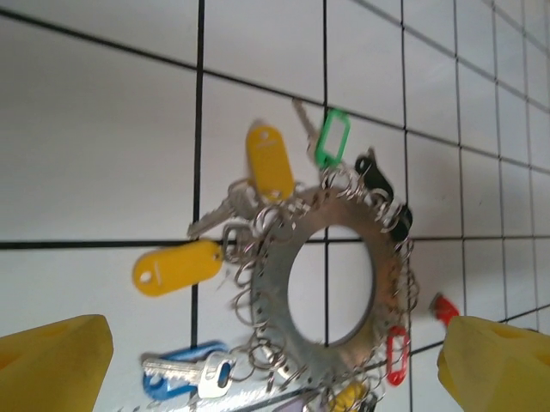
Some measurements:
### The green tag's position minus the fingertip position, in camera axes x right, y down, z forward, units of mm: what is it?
(40, -77, 158)

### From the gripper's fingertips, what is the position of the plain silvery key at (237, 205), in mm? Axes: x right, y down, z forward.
(-23, -36, 112)

